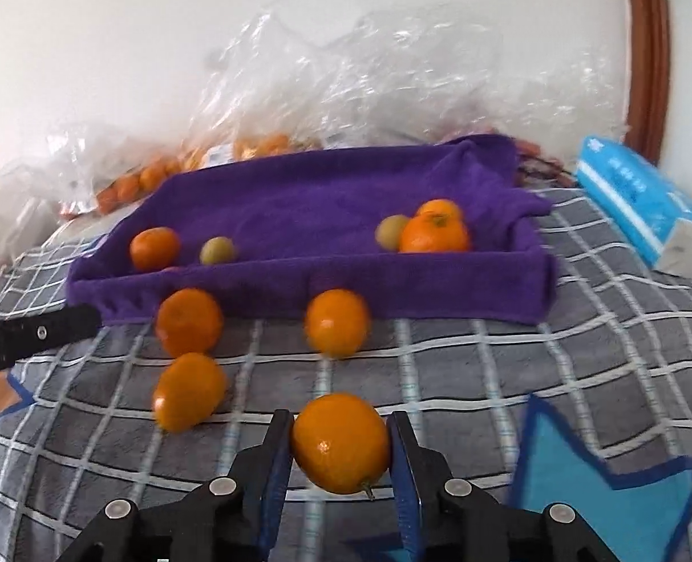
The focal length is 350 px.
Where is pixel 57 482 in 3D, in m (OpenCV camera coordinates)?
(-0.155, 0.099, 0.115)

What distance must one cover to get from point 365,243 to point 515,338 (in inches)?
4.95

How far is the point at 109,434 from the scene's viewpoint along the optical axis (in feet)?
0.48

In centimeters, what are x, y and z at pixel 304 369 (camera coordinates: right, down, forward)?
(-2.1, 4.5, 17.6)

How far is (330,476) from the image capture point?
0.291 feet

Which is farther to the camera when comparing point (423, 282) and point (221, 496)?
point (423, 282)

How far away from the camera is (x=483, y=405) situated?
14.6 centimetres

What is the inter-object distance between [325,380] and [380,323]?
49 millimetres

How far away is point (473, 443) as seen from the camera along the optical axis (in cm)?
13.2

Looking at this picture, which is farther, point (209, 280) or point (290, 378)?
point (209, 280)

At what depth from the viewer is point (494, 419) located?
139mm

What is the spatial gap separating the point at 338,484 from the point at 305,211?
252 millimetres

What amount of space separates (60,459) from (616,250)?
1.323 feet

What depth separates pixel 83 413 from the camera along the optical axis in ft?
0.51

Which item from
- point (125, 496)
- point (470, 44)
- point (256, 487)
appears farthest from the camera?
point (470, 44)

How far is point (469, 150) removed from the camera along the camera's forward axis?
0.32 metres

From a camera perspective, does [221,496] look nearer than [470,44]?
Yes

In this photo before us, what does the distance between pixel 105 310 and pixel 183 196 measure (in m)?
0.17

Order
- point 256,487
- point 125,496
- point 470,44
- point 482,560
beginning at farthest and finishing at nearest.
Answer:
point 470,44
point 125,496
point 256,487
point 482,560

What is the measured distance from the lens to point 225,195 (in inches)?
13.87

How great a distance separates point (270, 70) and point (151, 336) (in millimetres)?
366

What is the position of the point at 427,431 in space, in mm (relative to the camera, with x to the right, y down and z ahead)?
(36, 64, 139)

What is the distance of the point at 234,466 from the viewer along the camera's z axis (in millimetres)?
79
